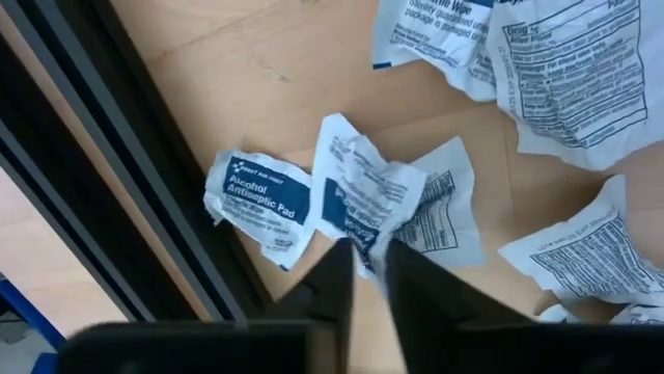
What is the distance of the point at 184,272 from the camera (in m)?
0.143

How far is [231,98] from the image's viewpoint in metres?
0.119

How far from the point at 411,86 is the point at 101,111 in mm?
104

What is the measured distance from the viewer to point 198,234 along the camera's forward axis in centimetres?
13.2

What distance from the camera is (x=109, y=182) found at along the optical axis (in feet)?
0.504

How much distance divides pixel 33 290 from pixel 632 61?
1.047 feet

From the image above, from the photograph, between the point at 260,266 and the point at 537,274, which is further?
the point at 260,266

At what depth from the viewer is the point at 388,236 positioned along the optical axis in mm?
111

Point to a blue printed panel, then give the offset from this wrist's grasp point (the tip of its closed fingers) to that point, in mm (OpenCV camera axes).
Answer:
(335, 204), offset (-10, -14, 8)

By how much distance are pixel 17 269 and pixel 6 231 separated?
35mm

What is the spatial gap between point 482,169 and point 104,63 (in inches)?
5.01

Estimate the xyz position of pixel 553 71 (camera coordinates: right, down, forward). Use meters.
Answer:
(0.055, -0.030, 0.083)

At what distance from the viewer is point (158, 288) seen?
6.72 inches

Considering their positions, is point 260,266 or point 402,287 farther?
point 260,266

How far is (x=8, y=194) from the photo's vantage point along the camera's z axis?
175mm

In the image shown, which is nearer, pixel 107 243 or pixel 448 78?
pixel 448 78

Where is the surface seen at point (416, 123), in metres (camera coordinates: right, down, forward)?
(0.026, -0.022, 0.109)

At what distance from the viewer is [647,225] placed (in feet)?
0.353
